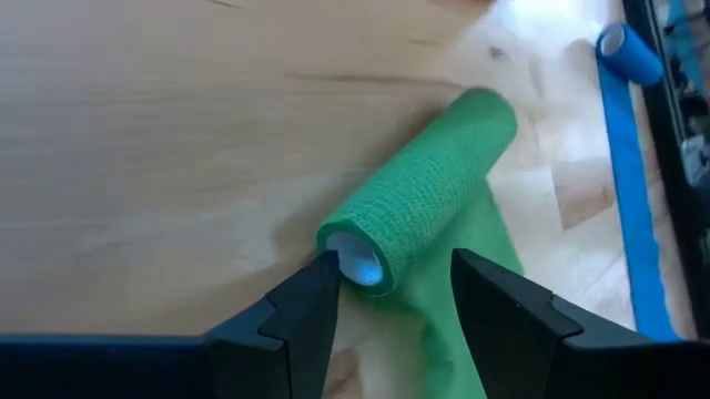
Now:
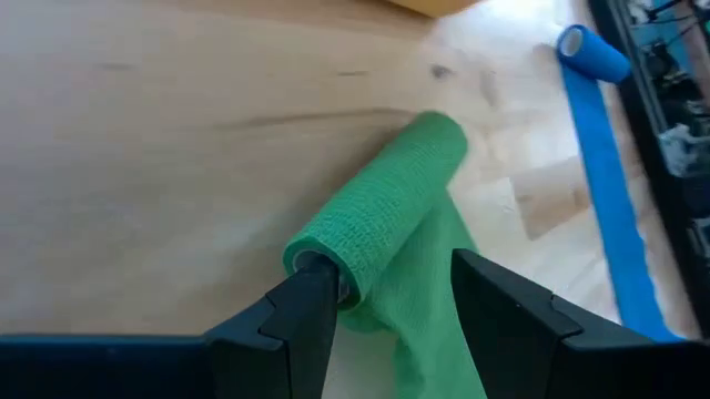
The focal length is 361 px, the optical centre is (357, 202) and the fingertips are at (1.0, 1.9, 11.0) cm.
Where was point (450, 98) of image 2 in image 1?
[503, 79]
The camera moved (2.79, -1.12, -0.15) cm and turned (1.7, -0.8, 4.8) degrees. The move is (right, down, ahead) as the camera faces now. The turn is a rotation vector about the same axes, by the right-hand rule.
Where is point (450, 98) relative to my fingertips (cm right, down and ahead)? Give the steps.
In image 1: (503, 79)
Lens distortion: small
Corrected for the turn = (503, 79) rotated by (-1.7, 0.8, -4.8) degrees = (497, 78)
Disparity in x = 497 - 450 = 47 px
Pixels from centre = 497 - 357 = 140 px
Depth = (focal length × move right - pixels from centre × move ahead) / disparity = (361 × 2.79 - 140 × (-0.15)) / 47 = (1007.19 - (-21)) / 47 = 1028.19 / 47 = 21.9 cm
Right of the camera = (x - centre x) × depth / focal length = (450 - 357) × 21.9 / 361 = 5.6 cm
Down from the camera = (y - centre y) × depth / focal length = (98 - 202) × 21.9 / 361 = -6.3 cm
Offset = (right, down, depth) - fingertips = (5.6, -6.3, 21.9) - (1.0, 1.9, 11.0) = (4.6, -8.2, 10.9) cm
Between the fingers? no
